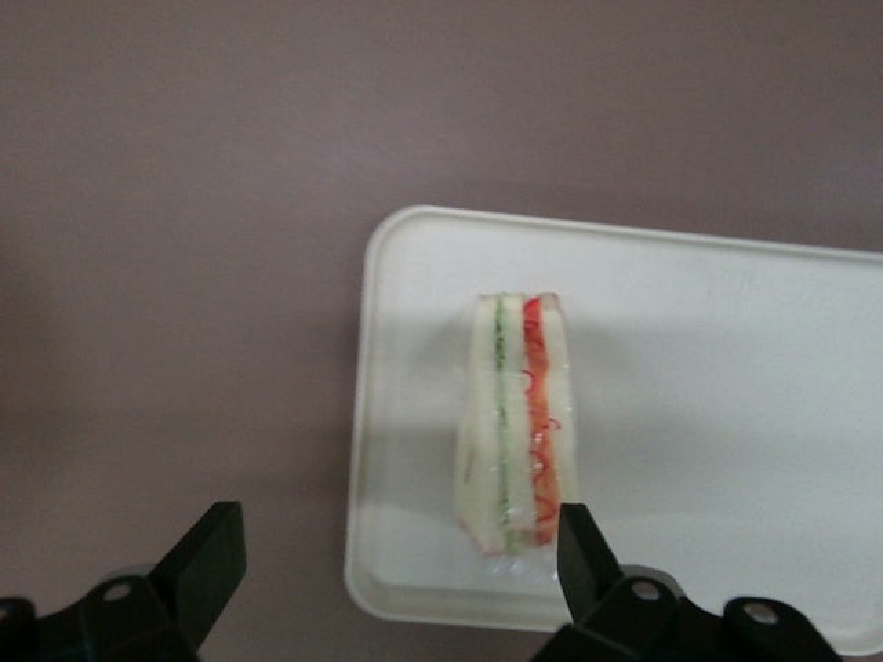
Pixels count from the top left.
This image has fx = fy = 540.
side-to-side offset of the sandwich located at (519, 421) from fingertips
Give it in mm. right: 50 millimeters
What depth would a depth sensor at the camera report for the sandwich located at (519, 421), in mm? 272 millimeters
